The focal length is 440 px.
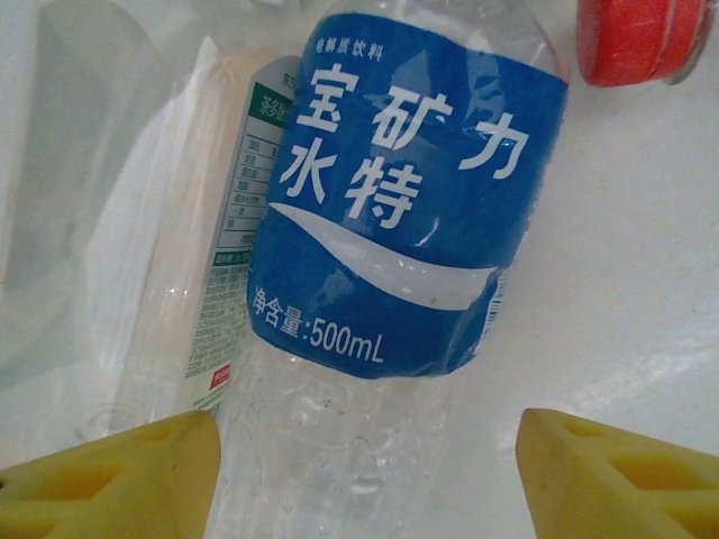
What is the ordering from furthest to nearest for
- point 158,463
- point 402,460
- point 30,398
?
point 30,398
point 402,460
point 158,463

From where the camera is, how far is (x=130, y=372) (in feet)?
0.60

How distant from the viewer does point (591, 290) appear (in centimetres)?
13.5

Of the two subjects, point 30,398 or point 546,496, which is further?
point 30,398

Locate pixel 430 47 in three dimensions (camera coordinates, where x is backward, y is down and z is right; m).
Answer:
(-0.077, -0.039, 0.012)

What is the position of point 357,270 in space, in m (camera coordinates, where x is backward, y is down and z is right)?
(-0.084, 0.000, 0.000)

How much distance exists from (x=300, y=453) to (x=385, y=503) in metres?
0.04

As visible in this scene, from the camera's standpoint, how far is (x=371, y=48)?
0.08 meters

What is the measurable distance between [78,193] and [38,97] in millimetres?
39

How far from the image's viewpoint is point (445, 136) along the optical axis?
0.257 feet

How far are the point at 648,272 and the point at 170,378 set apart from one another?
0.17 m

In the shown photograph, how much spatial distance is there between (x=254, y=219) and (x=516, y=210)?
0.196 feet

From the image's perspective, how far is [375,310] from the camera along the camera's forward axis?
3.33 inches

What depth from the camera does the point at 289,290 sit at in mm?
90

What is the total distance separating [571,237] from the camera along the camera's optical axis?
0.13 meters

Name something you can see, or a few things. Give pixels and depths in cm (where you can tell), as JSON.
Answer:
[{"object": "blue-labelled water bottle", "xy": [404, 191]}, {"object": "green-labelled bottle", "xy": [242, 225], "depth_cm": 10.5}, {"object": "worktop", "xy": [629, 281], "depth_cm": 13.2}]

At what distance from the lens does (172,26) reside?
0.15 m

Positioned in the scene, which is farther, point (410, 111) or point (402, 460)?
point (402, 460)
